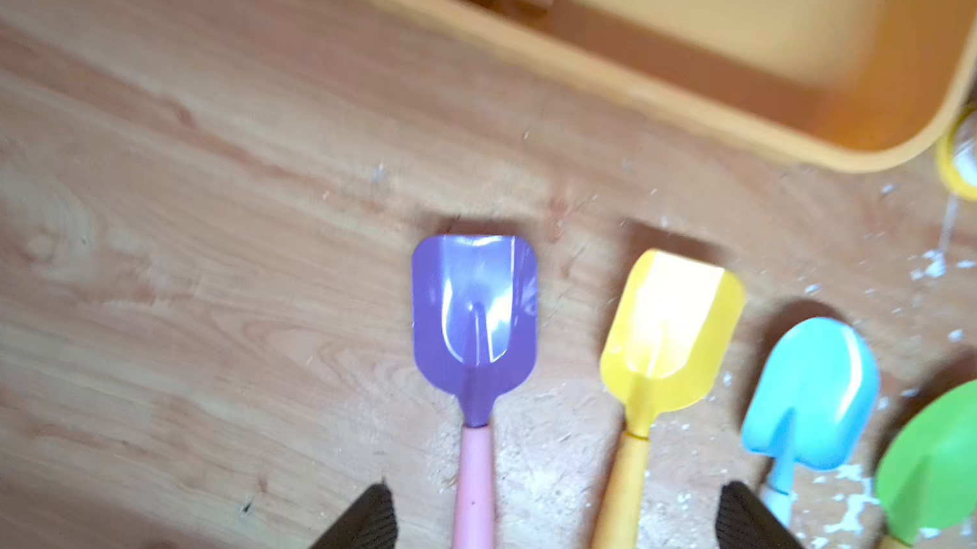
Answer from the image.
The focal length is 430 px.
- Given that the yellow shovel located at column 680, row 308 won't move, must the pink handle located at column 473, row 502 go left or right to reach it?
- right
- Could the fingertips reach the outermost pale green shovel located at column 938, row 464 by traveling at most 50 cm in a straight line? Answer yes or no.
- yes
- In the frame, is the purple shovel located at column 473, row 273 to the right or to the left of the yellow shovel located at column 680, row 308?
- left
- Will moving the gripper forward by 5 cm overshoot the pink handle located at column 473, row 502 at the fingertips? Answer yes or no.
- no
